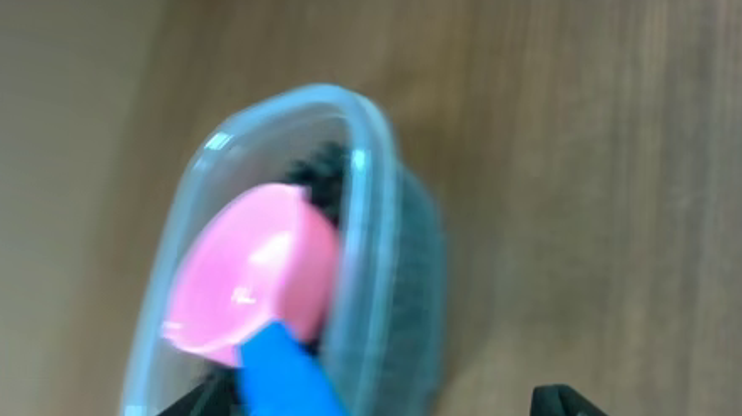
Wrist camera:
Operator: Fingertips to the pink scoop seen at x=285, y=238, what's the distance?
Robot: Close to 117 mm.
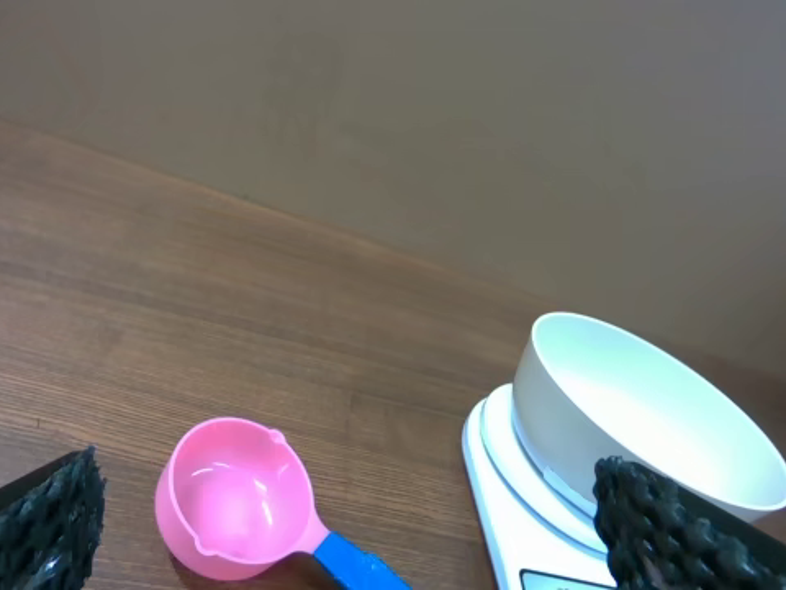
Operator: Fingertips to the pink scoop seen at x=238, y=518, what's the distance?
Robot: Close to 195 mm.
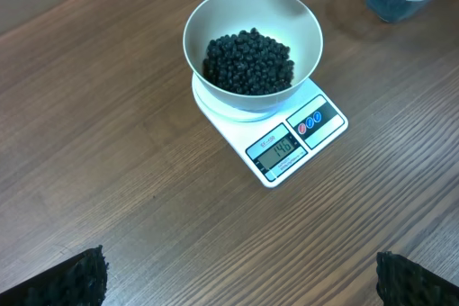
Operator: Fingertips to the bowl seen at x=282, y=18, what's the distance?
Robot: Close to 381 mm.
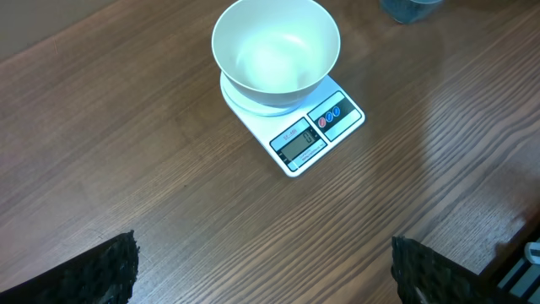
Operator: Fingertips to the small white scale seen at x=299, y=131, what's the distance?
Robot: Close to 311 mm.
